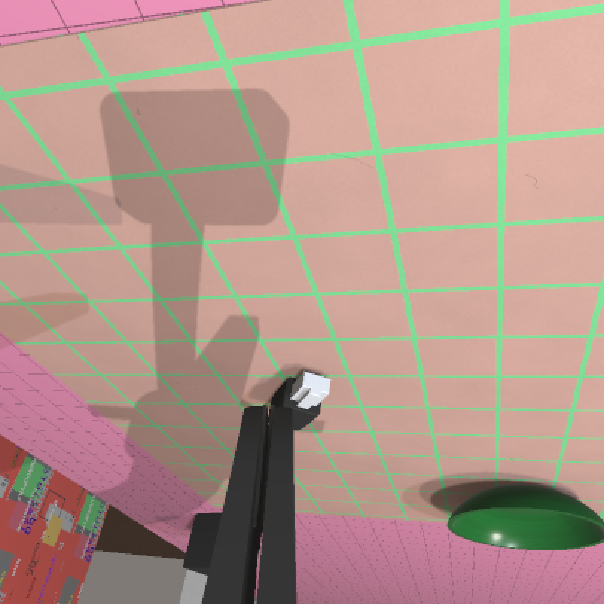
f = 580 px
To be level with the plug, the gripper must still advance 2.8 inches.
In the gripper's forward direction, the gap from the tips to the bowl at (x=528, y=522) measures 3.7 inches.
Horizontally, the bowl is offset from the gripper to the right.
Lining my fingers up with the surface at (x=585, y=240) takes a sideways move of 3.3 inches to the right.
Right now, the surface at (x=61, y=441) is 11.3 inches from the gripper tips.
